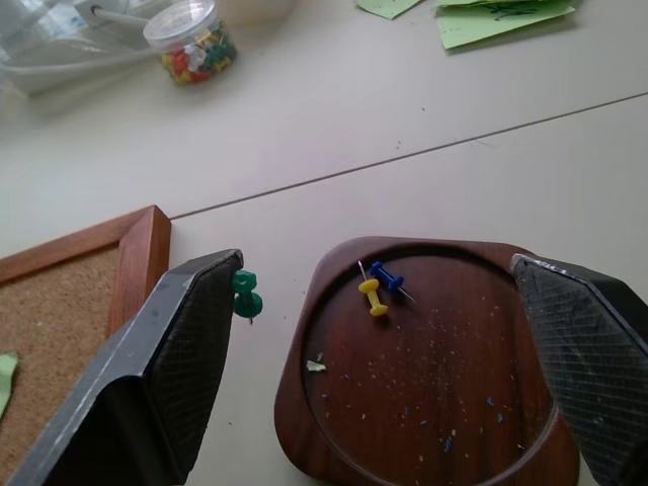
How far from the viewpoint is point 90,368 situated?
0.06 meters

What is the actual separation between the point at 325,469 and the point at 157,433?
0.07 meters

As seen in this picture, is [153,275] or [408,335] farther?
[153,275]

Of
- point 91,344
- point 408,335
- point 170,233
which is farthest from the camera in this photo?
point 170,233

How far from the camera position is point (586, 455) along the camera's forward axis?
0.234 feet

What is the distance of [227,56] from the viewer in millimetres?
302

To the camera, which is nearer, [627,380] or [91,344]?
[627,380]

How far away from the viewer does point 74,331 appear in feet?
0.58

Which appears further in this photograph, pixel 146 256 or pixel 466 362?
pixel 146 256

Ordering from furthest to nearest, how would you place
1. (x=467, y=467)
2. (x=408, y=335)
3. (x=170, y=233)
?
(x=170, y=233), (x=408, y=335), (x=467, y=467)

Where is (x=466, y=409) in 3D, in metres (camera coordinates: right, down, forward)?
(0.045, 0.051, 0.121)

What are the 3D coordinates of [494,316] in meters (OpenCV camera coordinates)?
(0.060, 0.025, 0.134)

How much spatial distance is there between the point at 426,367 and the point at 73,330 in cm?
15.4

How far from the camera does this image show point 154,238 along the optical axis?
0.19 metres

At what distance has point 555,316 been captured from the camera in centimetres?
8.1

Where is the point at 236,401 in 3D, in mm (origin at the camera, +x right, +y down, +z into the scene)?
(-28, 53, 134)

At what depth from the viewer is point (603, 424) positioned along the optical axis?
6.7cm

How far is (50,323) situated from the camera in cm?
18.4

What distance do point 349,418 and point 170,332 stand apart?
8.0cm

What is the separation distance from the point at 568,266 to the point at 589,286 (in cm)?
1.0

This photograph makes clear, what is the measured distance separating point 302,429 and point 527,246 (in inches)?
4.15

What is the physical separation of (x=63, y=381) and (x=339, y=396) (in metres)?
0.12

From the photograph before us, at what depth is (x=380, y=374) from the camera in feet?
0.43
